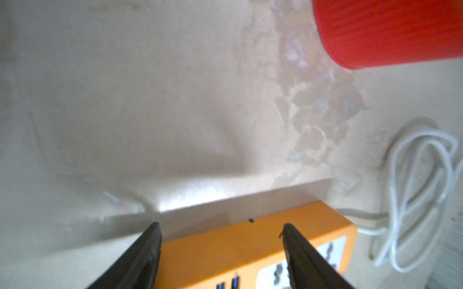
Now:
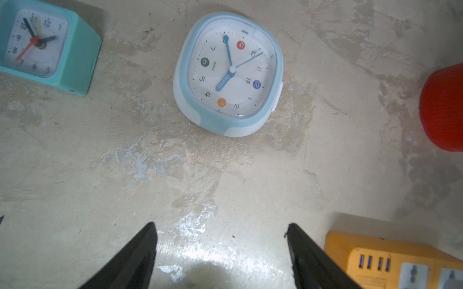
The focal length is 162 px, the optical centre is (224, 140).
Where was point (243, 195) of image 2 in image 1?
out of view
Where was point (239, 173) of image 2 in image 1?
out of view
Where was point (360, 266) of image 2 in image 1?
out of view
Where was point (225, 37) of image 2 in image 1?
out of view
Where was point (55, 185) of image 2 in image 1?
out of view
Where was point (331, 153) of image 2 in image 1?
[124, 117]
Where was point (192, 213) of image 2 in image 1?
out of view
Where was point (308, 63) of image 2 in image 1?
out of view
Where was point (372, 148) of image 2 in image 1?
[223, 88]
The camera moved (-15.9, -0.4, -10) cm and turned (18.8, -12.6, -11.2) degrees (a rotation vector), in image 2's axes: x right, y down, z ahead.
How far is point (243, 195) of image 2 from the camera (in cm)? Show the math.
In image 1: out of view, so can't triangulate
Estimated depth ≈ 17.7 cm
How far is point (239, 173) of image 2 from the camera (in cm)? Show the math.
In image 1: out of view, so can't triangulate
Estimated depth ≈ 17.7 cm
